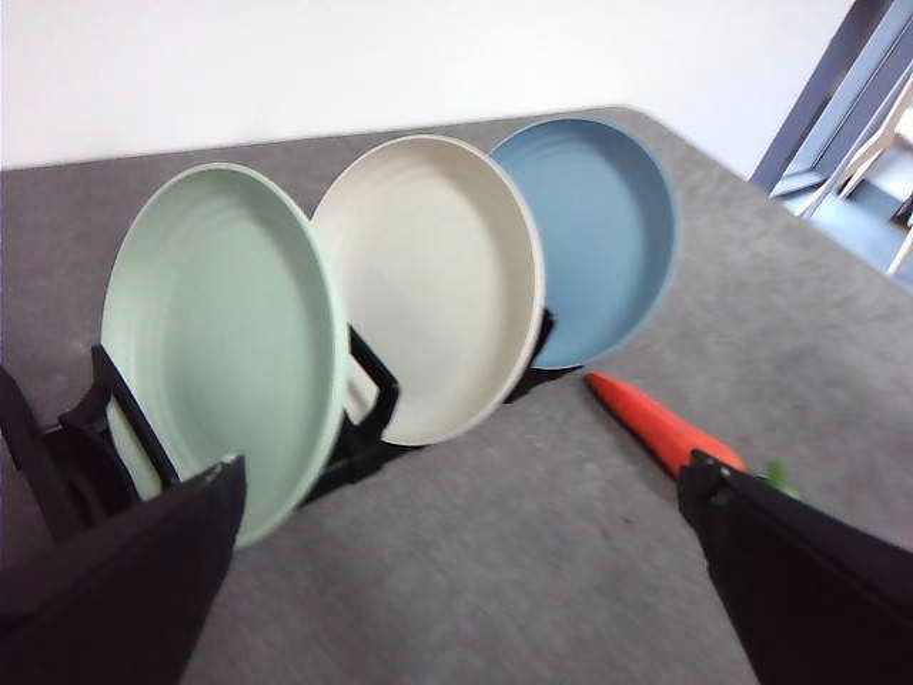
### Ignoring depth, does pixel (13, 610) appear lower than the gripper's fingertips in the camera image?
yes

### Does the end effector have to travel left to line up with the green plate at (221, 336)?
yes

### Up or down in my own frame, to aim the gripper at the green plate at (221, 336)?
down

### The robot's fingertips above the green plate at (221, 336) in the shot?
no

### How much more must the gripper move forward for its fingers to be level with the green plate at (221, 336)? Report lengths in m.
0.243

